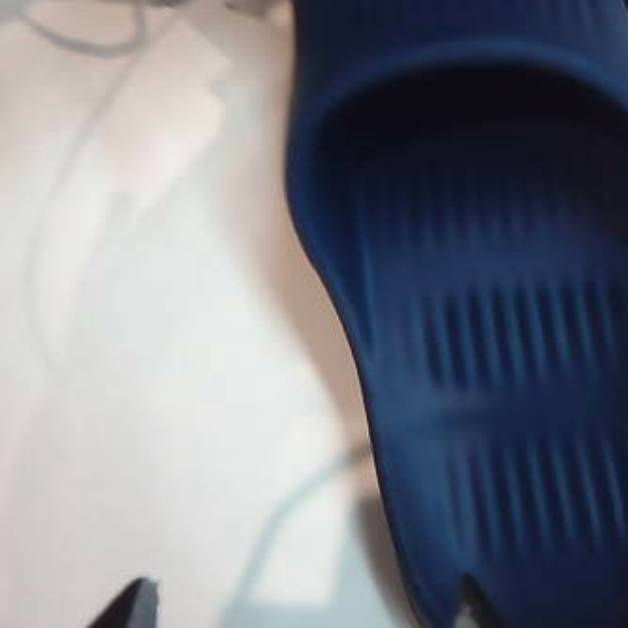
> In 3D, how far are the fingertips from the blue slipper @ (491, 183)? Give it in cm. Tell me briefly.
Distance is 17.8 centimeters.
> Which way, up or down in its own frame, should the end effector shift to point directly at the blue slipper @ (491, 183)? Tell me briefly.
The gripper should go down.
